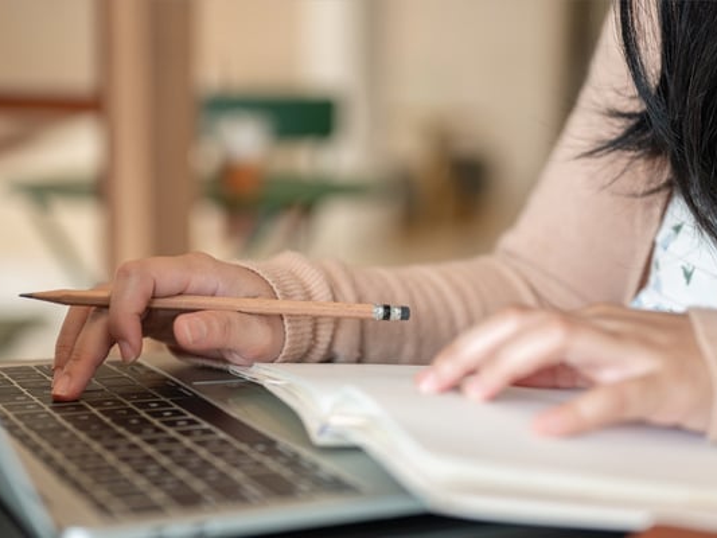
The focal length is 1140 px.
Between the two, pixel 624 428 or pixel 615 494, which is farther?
pixel 624 428

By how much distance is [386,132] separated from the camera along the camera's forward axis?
507 cm

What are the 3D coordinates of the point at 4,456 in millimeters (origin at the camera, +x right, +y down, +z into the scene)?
(-119, 63, 380)

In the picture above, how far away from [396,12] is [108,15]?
3.16 m

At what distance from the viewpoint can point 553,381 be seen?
0.59 metres

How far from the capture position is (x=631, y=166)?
85cm

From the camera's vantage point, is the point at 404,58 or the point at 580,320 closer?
the point at 580,320

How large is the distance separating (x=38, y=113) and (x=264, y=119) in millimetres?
2133

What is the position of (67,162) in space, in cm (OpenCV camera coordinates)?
(-56, -21, 218)

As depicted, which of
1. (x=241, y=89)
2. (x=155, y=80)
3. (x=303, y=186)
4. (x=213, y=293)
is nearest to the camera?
(x=213, y=293)

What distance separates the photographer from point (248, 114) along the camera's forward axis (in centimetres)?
416

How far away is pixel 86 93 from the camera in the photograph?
2013 mm

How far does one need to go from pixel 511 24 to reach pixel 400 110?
0.60 meters

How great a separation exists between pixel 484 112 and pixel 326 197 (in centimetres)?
218

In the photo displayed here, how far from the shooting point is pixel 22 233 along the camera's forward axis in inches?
98.2

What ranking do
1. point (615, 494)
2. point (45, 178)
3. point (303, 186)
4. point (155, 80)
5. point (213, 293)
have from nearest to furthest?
point (615, 494), point (213, 293), point (155, 80), point (45, 178), point (303, 186)

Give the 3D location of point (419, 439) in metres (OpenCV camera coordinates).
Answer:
(0.02, 0.06, 0.42)

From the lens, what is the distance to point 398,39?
5.00 meters

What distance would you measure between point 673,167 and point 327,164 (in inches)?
169

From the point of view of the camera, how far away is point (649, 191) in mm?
832

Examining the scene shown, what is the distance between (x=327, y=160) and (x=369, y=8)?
0.68 metres

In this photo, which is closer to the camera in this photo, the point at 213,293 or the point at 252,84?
the point at 213,293

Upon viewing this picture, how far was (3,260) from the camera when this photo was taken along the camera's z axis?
7.62ft
